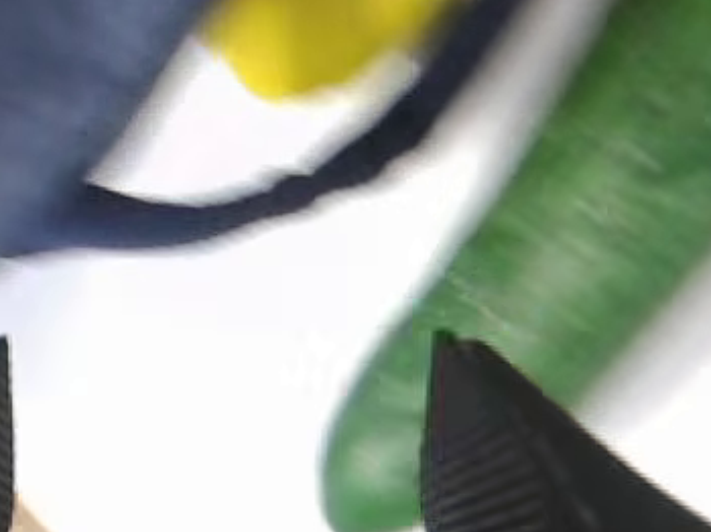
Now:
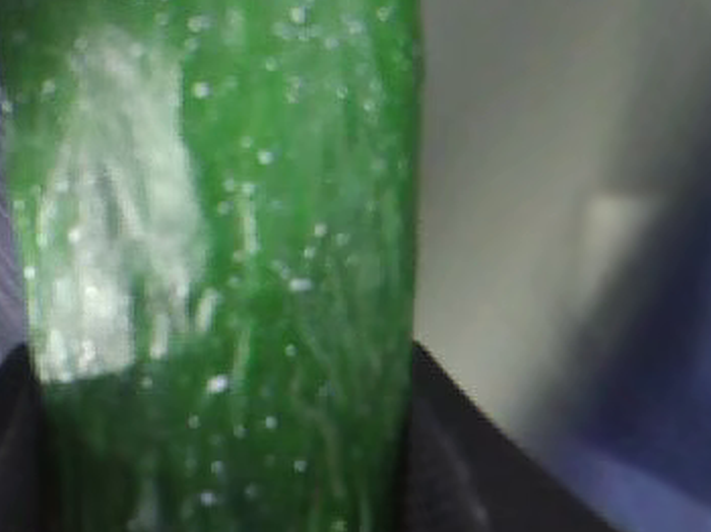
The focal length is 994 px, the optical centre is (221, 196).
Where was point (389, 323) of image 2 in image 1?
moved
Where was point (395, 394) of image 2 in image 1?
on the gripper
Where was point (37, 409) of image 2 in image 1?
on the gripper
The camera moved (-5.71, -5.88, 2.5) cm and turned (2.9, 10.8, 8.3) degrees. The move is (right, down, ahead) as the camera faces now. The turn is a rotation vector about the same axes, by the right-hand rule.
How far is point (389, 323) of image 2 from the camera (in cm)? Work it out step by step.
In image 1: it moved, so can't triangulate
Depth ≈ 9.2 cm
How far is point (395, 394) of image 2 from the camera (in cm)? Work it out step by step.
In image 1: it moves with the camera, so can't triangulate
Depth ≈ 9.7 cm
